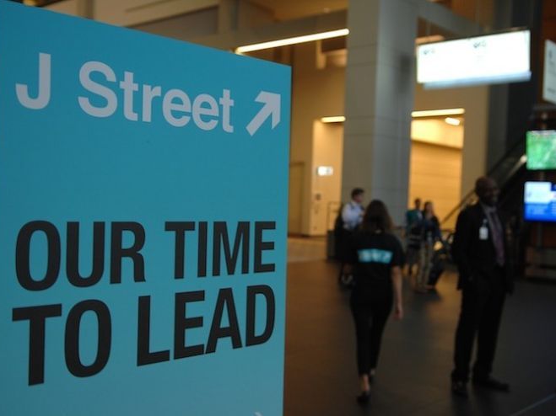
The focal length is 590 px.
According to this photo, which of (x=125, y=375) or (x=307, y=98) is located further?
(x=307, y=98)

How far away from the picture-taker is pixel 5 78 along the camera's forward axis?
3.48 ft

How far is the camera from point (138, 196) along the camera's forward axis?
1.24 m

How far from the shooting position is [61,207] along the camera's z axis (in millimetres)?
1131

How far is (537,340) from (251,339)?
6.17m

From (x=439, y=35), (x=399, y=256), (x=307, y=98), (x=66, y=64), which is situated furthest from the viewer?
(x=307, y=98)

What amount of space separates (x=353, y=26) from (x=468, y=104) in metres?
6.55

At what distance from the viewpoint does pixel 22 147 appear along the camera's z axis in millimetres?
1079

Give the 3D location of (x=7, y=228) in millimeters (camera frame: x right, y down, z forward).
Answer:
(-490, 37, 1070)

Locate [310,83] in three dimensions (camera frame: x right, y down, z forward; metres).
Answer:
(1.16, -4.51, 21.56)

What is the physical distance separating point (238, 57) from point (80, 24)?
38cm

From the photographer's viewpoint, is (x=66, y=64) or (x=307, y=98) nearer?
(x=66, y=64)

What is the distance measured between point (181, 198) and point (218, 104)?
0.77 ft

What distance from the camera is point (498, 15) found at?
18241 mm

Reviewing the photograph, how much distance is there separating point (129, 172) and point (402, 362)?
4.87 m

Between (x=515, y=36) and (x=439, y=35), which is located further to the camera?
(x=439, y=35)

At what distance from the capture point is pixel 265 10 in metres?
18.8

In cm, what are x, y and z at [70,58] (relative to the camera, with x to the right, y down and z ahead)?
(-40, -29, 114)

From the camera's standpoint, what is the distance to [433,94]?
18.8 metres

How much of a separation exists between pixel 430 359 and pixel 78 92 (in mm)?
5255

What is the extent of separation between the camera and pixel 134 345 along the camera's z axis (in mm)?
1233

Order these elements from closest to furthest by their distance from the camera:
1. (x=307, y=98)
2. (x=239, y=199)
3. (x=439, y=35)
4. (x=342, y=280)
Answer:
1. (x=239, y=199)
2. (x=342, y=280)
3. (x=439, y=35)
4. (x=307, y=98)

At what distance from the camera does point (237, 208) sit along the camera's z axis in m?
1.39
